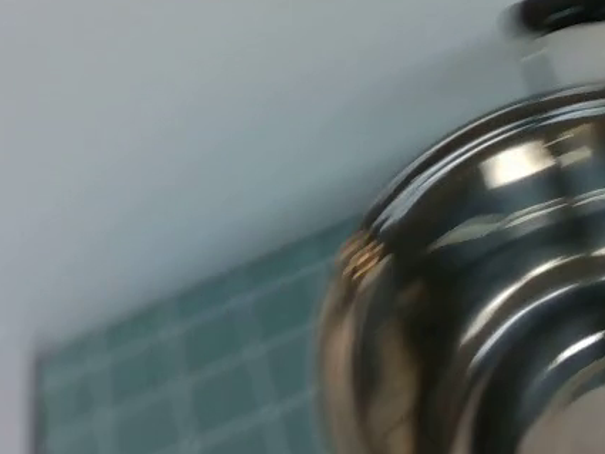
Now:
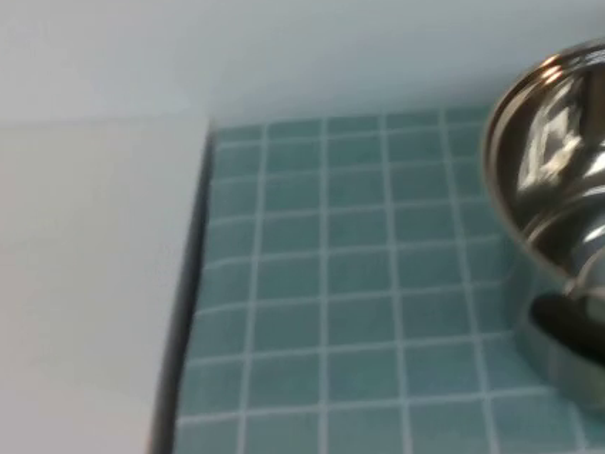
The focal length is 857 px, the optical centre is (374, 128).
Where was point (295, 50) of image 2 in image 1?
[95, 243]
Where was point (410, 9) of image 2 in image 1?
[214, 148]
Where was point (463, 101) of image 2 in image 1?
[332, 220]
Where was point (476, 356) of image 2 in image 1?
out of view
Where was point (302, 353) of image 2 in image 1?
out of view
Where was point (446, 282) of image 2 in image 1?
out of view
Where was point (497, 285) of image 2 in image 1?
out of view
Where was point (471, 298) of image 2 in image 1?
out of view
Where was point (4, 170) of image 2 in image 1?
out of view
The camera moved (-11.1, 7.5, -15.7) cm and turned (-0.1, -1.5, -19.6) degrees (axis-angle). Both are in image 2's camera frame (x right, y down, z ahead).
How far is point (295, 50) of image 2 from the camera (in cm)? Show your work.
Same point in image 1: (95, 243)
Lens distortion: small
Without the rotation = (95, 243) rotated by (0.1, 1.5, 19.6) degrees = (97, 145)
Disparity in x = 97 - 295 = -198 px
Pixels from centre = 97 - 374 = -277 px
Depth = (focal length × move right - pixels from centre × move ahead) / disparity = (857 × (-11.1) - (-277) × (-15.7)) / (-198) = (-9512.7 - 4348.9) / (-198) = -13861.6 / (-198) = 70.0 cm
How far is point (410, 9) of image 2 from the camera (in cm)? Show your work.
Same point in image 1: (214, 148)
Lens distortion: small
Without the rotation = (214, 148) rotated by (0.1, 1.5, 19.6) degrees = (239, 96)
Disparity in x = 239 - 410 = -171 px
Pixels from centre = 239 - 374 = -135 px
Depth = (focal length × move right - pixels from centre × move ahead) / disparity = (857 × (-11.1) - (-135) × (-15.7)) / (-171) = (-9512.7 - 2119.5) / (-171) = -11632.2 / (-171) = 68.0 cm
